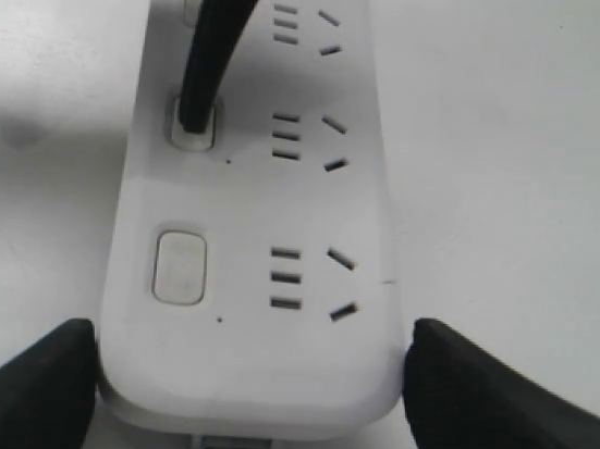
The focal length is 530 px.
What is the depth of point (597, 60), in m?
0.26
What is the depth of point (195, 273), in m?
0.12
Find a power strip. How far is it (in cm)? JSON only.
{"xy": [253, 325], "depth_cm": 11.9}
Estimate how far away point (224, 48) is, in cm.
11.1
